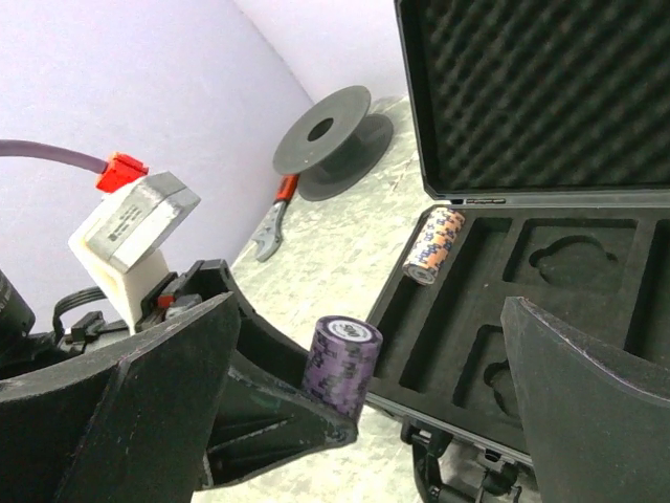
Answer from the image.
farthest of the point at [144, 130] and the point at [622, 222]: The point at [144, 130]
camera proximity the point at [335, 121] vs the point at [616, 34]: The point at [616, 34]
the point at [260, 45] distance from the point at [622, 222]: 29.6 inches
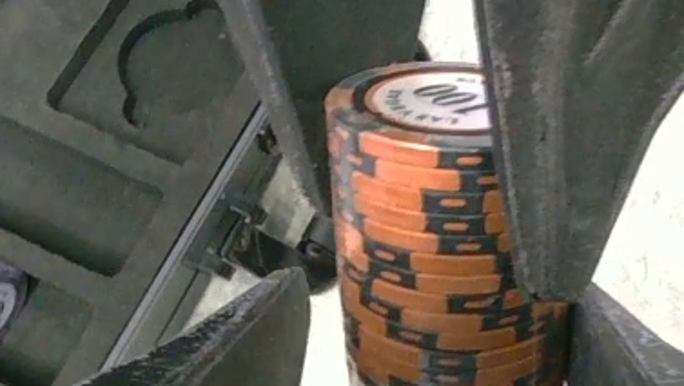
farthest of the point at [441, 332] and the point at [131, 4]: The point at [131, 4]
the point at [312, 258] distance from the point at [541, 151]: 10.3 inches
